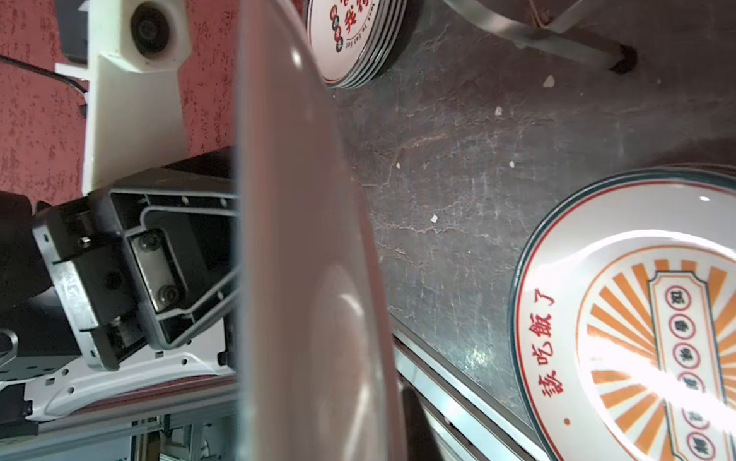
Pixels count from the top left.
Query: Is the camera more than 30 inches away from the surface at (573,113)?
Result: No.
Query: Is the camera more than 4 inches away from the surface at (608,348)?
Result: Yes.
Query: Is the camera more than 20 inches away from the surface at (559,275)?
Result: No.
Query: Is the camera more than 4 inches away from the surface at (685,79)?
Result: Yes.
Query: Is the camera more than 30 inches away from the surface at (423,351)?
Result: No.
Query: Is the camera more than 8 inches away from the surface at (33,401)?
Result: Yes.
